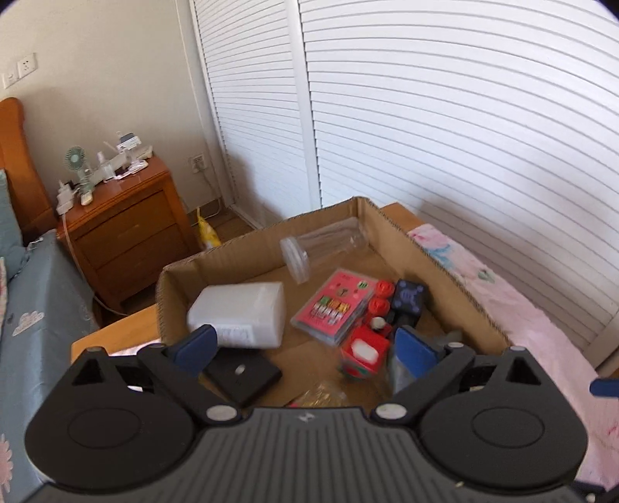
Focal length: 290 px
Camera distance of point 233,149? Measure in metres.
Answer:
approximately 1.209 metres
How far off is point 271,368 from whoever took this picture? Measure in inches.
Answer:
approximately 9.3 inches
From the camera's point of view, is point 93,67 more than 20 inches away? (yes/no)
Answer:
yes
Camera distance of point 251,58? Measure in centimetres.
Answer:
approximately 72.0 centimetres
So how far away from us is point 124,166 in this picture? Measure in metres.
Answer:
approximately 0.952 metres
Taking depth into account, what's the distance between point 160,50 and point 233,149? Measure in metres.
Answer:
approximately 0.611 metres
